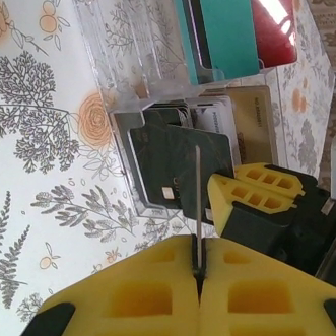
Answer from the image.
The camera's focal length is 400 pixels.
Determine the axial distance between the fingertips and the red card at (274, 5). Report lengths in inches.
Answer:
9.1
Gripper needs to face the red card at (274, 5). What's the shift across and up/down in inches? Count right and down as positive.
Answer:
[+2.3, -0.6]
